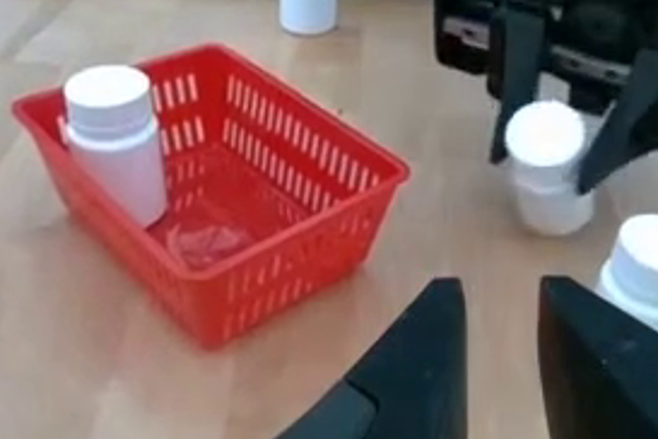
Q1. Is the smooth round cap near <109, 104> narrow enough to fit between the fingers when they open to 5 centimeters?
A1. Yes.

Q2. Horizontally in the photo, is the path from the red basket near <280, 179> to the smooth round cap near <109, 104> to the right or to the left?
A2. Left.

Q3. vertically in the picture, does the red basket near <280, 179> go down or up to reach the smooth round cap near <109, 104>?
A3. Up.

